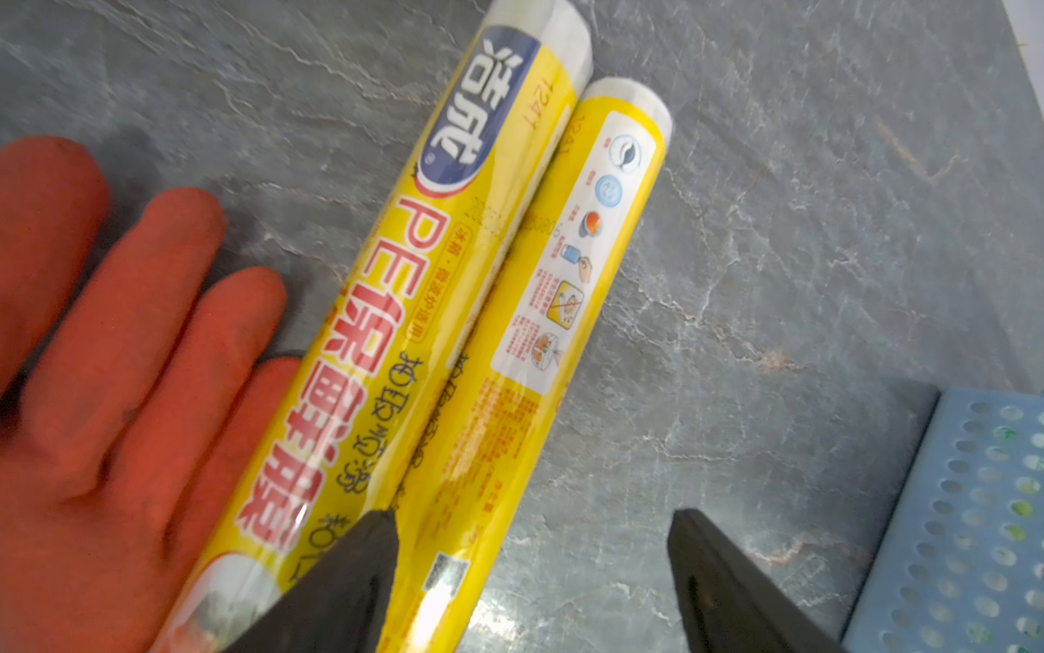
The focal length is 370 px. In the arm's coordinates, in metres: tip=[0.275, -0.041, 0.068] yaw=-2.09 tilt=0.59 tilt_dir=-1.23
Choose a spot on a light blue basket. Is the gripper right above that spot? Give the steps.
Light blue basket: at (951, 595)
Spot straight below the gripper: (506, 503)
Error right in the picture ≈ 0.281 m
Error up in the picture ≈ -0.109 m
Picture right, in the arm's axes = (cos(yaw), sin(yaw)) = (cos(-2.09), sin(-2.09)) = (-0.496, -0.868)
Picture up, in the arm's axes = (-sin(yaw), cos(yaw)) = (0.868, -0.496)
Move = error right × picture right + error up × picture up = 0.281 × (-0.496, -0.868) + (-0.109) × (0.868, -0.496) = (-0.234, -0.190) m
Target = tip + move = (0.275, -0.041) + (-0.234, -0.190) = (0.041, -0.231) m
Length of the move = √((-0.234)² + (-0.190)²) = 0.301 m
Lined up (within 0.02 m)? 0.301 ≥ 0.02, so no
